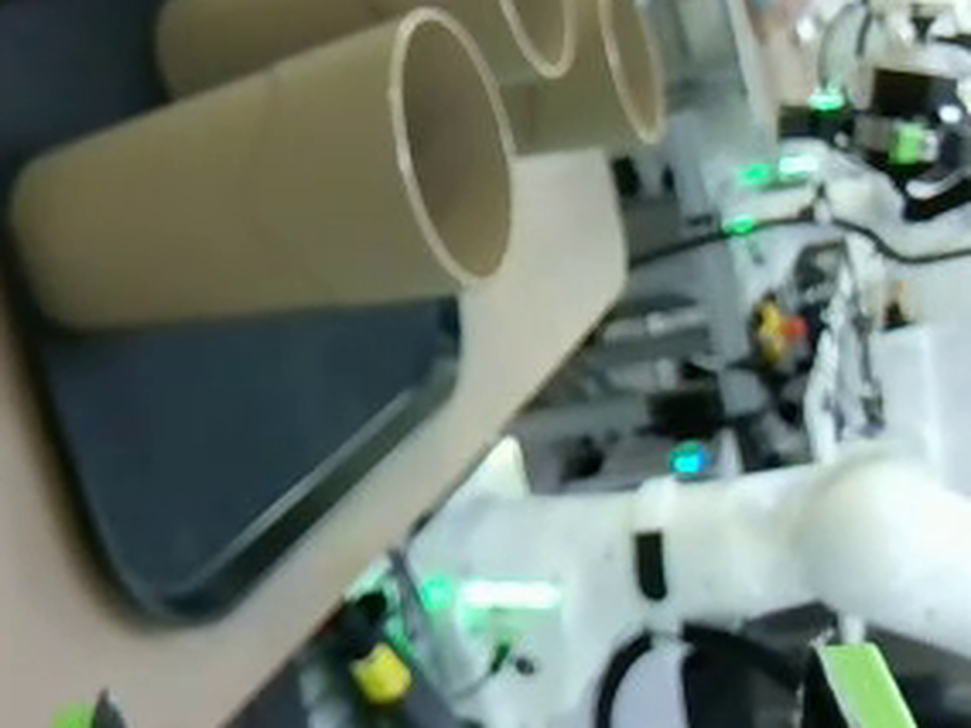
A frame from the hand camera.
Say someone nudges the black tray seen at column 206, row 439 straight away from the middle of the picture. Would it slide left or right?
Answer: Left
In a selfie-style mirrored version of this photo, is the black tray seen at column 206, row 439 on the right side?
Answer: Yes
